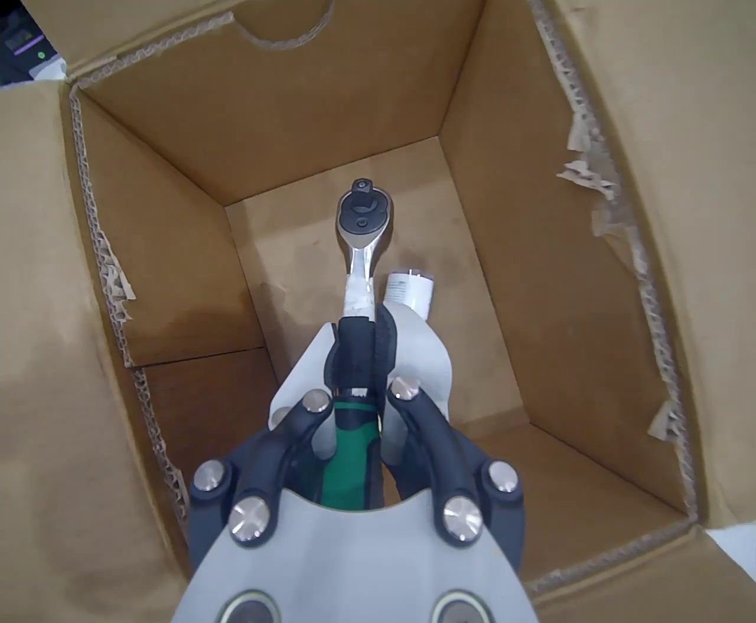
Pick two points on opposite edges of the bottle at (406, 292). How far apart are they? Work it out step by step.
Actual span: about 3.8 cm
Endpoints: (386, 288), (432, 297)
Apparent span = sqrt((432 - 386)^2 + (297 - 288)^2) = 47 px
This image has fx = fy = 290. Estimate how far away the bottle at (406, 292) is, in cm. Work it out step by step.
Distance from the camera = focal length * actual span / apparent span = 290 * 3.8 / 47 = 23.4 cm
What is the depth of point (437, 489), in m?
0.062
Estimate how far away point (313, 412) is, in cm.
8.1
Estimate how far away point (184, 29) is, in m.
0.117
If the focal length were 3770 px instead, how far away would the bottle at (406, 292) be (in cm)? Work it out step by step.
Distance from the camera = focal length * actual span / apparent span = 3770 * 3.8 / 47 = 304.8 cm
